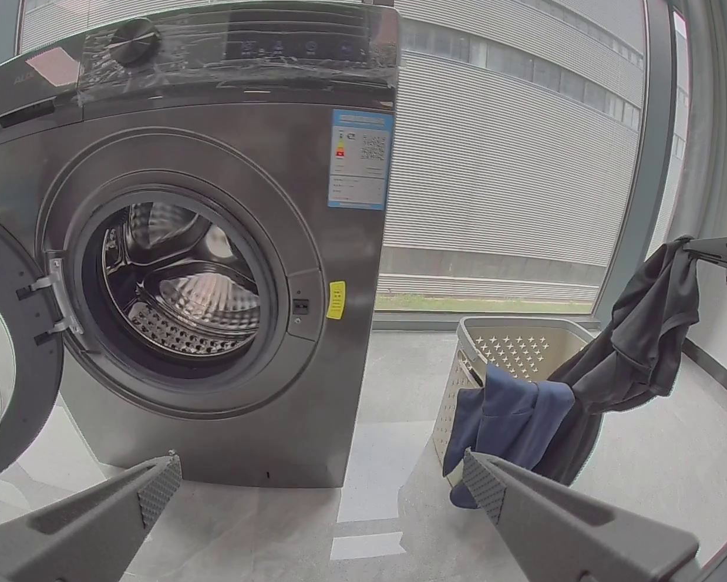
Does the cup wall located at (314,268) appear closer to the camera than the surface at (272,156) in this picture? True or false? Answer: The camera can't see the cup wall from here.
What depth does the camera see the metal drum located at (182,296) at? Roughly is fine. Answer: Approx. 64cm.
